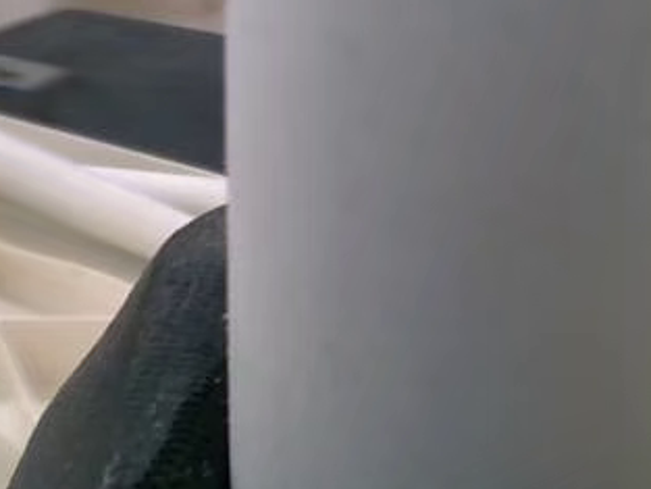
Let me know the depth of the spot at [154, 398].
Answer:
6.2cm
What is the depth value of the spot at [165, 344]?
Answer:
6.3cm
Is the spot at [5, 223] farther from the camera than the spot at [119, 346]? Yes or no?
Answer:
yes
Looking at this photo, what's the depth of the spot at [281, 475]?
Answer:
5.8cm
